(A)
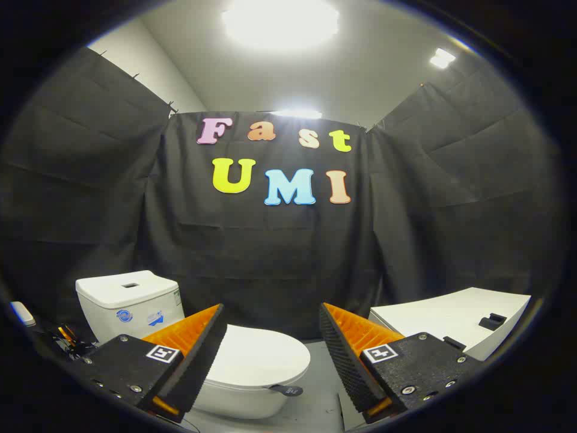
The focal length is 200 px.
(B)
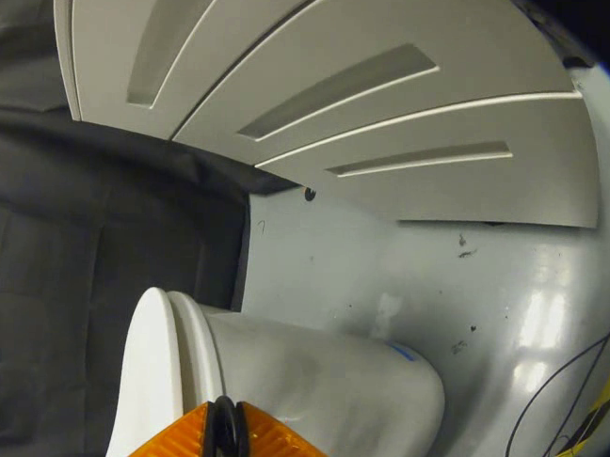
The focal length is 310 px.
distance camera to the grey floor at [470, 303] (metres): 0.45
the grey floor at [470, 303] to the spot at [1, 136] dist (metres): 1.56
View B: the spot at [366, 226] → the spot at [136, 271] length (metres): 0.78
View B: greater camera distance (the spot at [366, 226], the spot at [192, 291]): spot at [192, 291]
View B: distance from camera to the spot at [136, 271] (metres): 0.94
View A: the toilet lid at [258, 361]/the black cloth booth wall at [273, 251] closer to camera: toilet lid
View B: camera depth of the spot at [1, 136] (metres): 0.72
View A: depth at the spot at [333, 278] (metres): 1.27
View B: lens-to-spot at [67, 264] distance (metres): 0.81
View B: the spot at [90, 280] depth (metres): 0.84
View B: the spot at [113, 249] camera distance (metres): 0.92
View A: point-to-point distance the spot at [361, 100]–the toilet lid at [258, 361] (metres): 3.56
